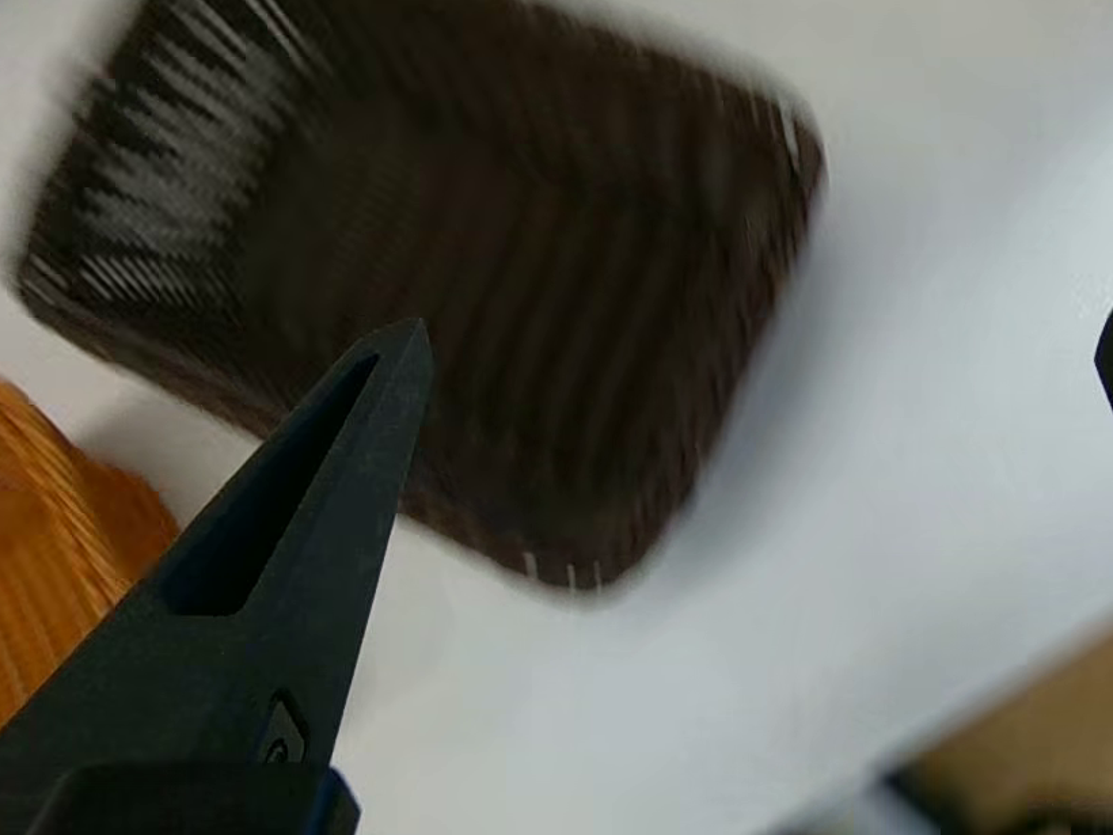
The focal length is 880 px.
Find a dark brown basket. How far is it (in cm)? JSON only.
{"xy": [382, 145], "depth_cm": 44.5}
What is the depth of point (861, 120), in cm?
42.4
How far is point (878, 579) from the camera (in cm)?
40.0
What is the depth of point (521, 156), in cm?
43.4
